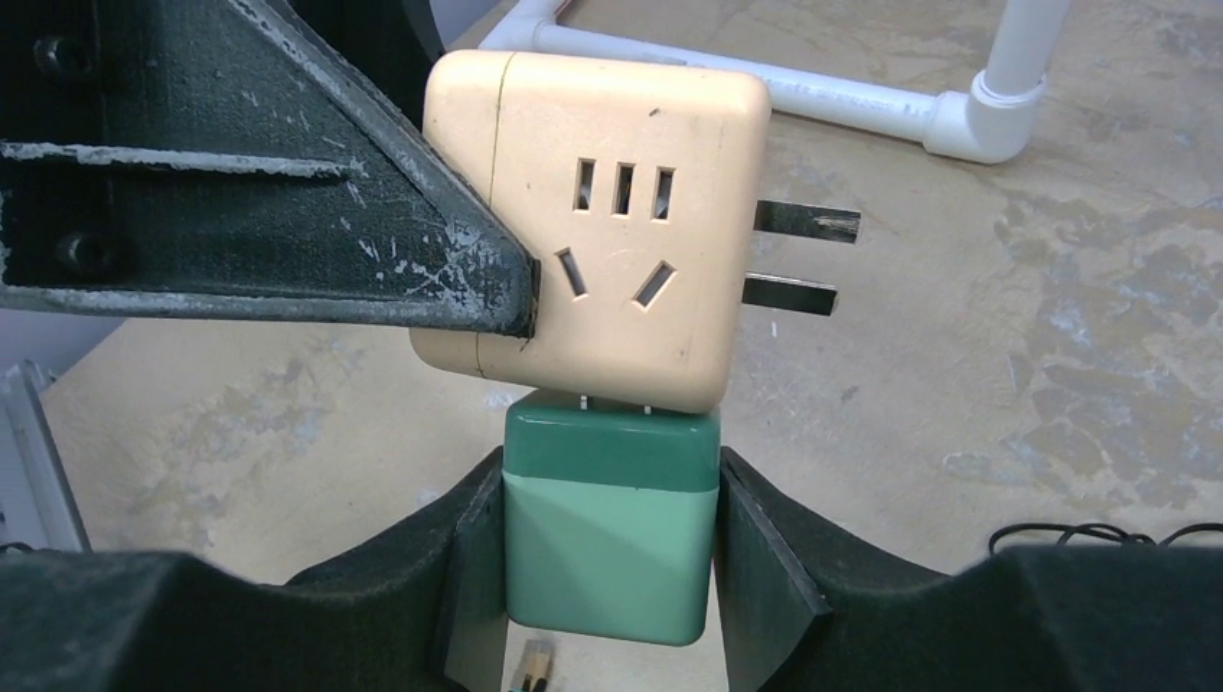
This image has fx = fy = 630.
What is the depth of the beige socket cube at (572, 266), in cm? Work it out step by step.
Actual size ≈ 5.2 cm
Opposite edges: (554, 388), (604, 61)
Size in pixels = √((604 − 554)² + (388 − 61)²) = 331 px
Distance from the camera = focal length × actual size / size in pixels = 630 × 5.2 / 331 = 9.9 cm
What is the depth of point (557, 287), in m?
0.101
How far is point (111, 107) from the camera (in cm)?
9.8
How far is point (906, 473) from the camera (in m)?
0.286
